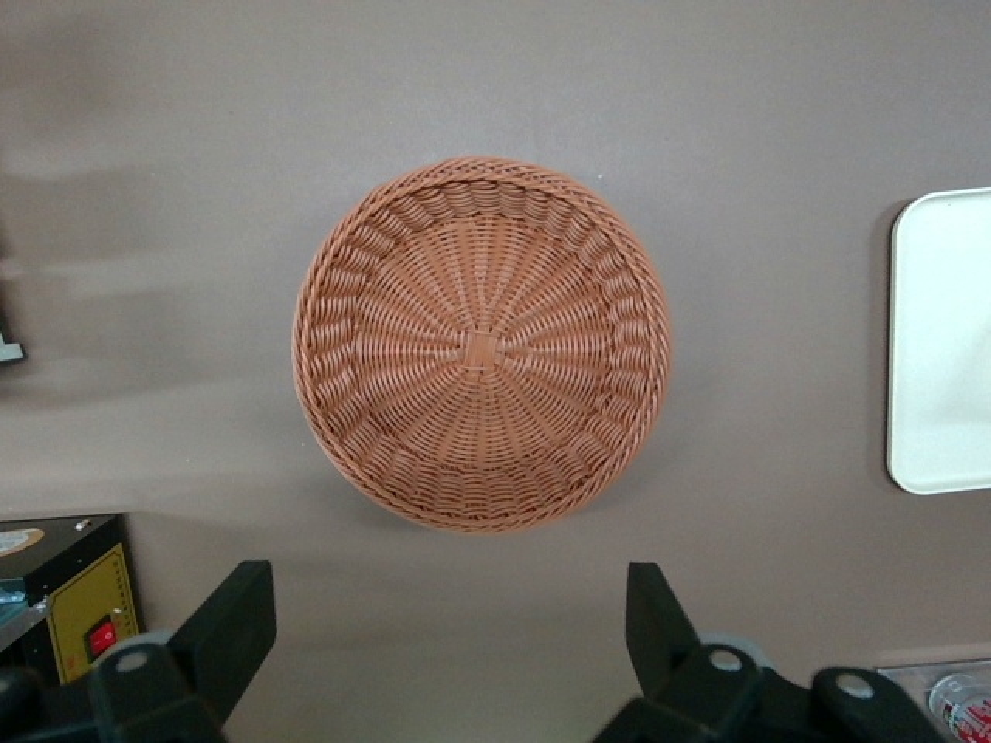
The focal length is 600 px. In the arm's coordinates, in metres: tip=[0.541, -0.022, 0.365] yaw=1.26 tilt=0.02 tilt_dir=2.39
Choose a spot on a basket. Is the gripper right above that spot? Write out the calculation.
Basket: at (482, 344)
Going straight down, the gripper lands at: (479, 381)
Offset right in the picture: about 0.003 m
Offset up in the picture: about 0.031 m
Picture right, in the arm's axes = (cos(yaw), sin(yaw)) = (cos(1.26), sin(1.26)) = (0.306, 0.952)
Picture up, in the arm's axes = (-sin(yaw), cos(yaw)) = (-0.952, 0.306)
Move = offset right * picture right + offset up * picture up = 0.003 * (0.306, 0.952) + 0.031 * (-0.952, 0.306) = (-0.029, 0.012) m
Target = tip + move = (0.541, -0.022) + (-0.029, 0.012) = (0.512, -0.010) m
Length of the move = sqrt((-0.029)^2 + 0.012^2) = 0.031 m
Lined up (within 0.02 m)? 0.031 >= 0.02, so no
